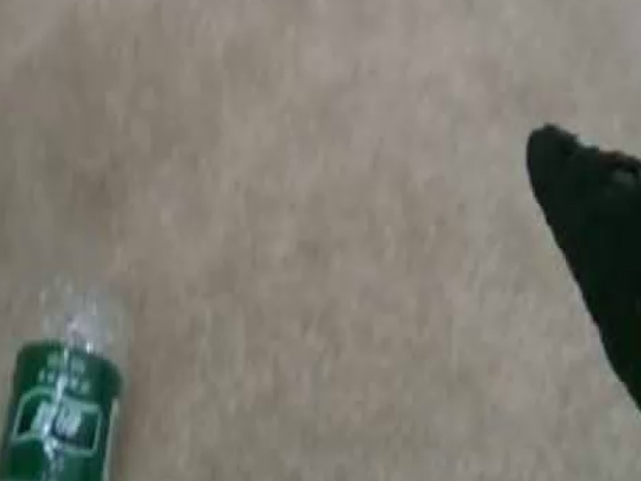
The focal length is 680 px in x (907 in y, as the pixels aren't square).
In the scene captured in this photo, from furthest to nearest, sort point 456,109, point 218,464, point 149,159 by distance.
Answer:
point 456,109
point 149,159
point 218,464

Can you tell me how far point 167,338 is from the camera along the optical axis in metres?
0.416

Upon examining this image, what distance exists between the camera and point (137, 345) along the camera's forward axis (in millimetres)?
408

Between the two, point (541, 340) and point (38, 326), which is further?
point (541, 340)

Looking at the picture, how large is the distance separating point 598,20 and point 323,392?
0.412m

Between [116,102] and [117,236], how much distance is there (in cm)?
8.9

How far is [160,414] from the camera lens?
0.395 m

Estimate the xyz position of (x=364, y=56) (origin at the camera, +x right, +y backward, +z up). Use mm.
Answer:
(34, -568, 115)

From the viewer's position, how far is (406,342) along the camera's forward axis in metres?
0.462

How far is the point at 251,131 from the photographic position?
503 millimetres

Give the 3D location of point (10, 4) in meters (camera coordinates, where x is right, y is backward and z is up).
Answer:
(-0.244, -0.494, 0.139)

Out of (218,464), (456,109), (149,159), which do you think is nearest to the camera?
(218,464)

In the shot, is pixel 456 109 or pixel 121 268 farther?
pixel 456 109

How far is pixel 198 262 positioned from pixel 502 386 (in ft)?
0.666

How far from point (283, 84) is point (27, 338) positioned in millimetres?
246

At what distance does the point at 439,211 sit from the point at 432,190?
0.014 m

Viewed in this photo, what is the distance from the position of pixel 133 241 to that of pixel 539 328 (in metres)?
0.277

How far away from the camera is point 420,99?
0.563 meters

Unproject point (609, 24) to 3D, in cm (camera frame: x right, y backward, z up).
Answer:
(26.2, -66.9, 15.2)

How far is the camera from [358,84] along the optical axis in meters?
0.554

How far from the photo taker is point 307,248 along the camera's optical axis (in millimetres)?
472

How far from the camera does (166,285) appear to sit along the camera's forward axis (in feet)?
1.413

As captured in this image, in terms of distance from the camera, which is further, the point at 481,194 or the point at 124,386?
the point at 481,194
